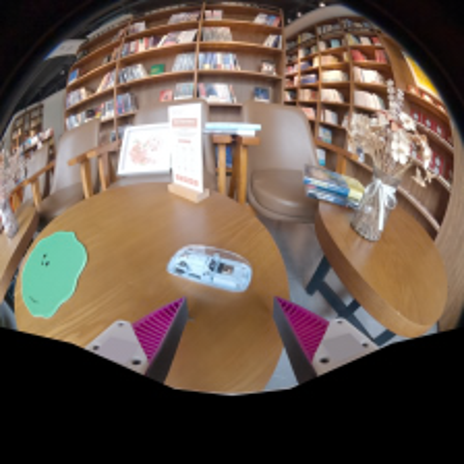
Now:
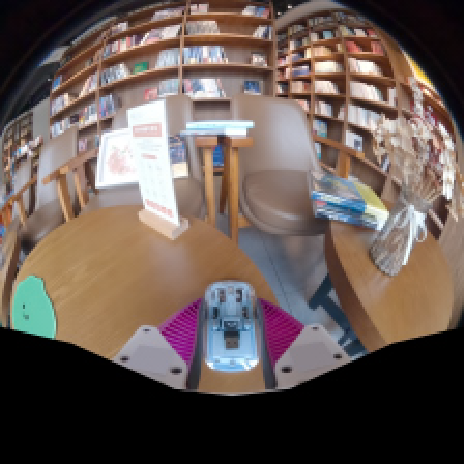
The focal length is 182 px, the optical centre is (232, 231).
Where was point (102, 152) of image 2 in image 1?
[125, 143]
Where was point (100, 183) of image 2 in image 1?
[122, 170]
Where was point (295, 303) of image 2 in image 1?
[293, 288]
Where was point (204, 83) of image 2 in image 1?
[217, 89]
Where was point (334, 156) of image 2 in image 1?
[336, 161]
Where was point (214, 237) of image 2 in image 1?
[228, 202]
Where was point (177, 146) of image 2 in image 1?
hidden
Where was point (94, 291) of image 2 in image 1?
[130, 233]
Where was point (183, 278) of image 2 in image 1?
[205, 224]
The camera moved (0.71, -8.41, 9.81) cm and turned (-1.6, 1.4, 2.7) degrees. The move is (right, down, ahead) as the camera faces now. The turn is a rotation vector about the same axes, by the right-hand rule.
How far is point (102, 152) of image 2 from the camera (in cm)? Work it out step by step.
In image 1: (125, 143)
Lens distortion: too large to triangulate
Depth ≈ 65.0 cm
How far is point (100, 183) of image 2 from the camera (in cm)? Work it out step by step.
In image 1: (122, 170)
Lens distortion: too large to triangulate
Depth ≈ 66.1 cm
